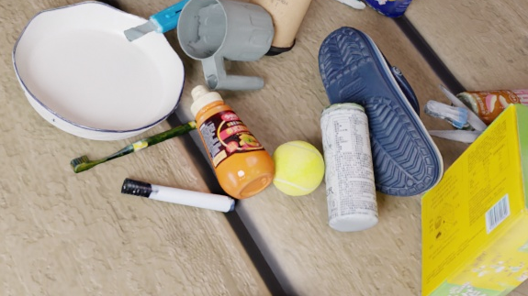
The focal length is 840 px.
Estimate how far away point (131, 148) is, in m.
0.98
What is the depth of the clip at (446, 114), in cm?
110.6
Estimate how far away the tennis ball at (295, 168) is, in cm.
100.0
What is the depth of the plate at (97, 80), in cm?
101.7
